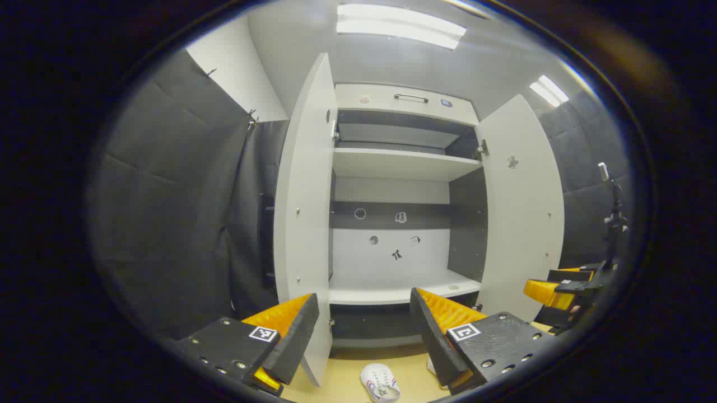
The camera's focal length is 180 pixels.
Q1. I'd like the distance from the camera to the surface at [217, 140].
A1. 29.4 inches

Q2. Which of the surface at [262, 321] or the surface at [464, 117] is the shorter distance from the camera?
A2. The surface at [262, 321]

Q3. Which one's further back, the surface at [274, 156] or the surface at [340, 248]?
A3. The surface at [274, 156]

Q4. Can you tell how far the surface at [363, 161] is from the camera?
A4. 21.1 inches

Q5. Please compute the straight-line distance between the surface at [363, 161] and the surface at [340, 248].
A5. 14.8 inches

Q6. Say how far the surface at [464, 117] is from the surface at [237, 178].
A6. 42.2 inches

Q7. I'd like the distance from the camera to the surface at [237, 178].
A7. 29.5 inches

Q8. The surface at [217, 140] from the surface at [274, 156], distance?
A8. 17.2 inches

